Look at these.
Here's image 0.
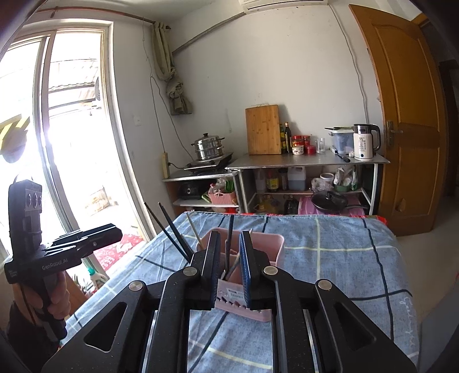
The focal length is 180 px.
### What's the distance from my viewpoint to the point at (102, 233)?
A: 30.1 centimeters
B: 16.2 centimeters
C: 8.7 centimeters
B

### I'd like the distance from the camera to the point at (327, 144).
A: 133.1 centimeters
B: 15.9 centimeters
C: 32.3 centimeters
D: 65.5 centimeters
A

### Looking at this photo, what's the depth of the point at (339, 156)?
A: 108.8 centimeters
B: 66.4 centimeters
A

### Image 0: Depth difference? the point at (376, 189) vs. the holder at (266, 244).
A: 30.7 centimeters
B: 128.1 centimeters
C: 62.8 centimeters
C

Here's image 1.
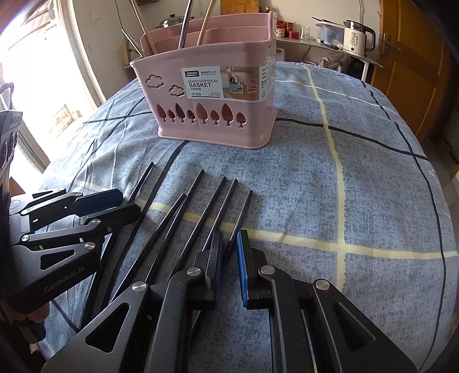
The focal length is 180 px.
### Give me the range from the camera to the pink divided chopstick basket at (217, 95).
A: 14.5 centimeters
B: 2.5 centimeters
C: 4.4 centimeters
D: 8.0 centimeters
A

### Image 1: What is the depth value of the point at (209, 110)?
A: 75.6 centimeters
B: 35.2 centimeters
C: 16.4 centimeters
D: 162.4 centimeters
C

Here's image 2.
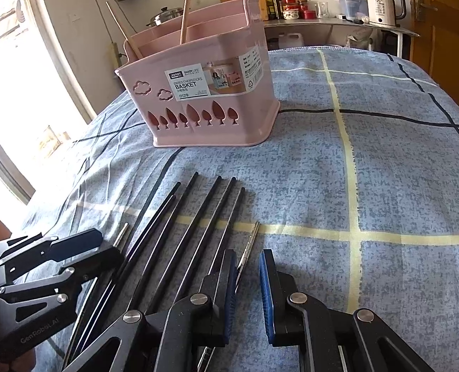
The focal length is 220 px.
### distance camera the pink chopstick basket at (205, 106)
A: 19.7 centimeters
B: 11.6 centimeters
A

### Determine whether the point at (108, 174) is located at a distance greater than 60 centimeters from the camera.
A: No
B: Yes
A

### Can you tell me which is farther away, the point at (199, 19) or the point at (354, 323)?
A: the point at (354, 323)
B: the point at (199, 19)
B

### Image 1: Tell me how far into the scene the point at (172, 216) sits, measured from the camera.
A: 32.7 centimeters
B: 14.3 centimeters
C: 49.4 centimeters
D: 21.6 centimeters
B

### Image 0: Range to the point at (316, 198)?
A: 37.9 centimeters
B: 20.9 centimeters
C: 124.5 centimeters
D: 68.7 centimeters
C

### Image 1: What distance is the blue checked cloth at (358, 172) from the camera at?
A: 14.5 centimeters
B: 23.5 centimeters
A

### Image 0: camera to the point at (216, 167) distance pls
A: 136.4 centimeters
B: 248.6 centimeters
A

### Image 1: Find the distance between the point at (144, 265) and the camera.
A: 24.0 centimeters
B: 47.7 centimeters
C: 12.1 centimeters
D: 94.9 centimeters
C

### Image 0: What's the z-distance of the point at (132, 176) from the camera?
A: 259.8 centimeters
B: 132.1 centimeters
B

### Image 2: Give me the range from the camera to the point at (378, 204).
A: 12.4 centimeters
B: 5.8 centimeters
A

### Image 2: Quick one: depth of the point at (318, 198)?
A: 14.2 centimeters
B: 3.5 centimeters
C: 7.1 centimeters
A

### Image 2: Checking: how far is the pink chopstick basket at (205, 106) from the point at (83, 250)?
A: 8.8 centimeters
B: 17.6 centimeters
B

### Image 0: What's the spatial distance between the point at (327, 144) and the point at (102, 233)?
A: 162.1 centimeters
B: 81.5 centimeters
A

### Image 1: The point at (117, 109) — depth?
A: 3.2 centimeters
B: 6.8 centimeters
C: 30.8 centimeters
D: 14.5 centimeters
C

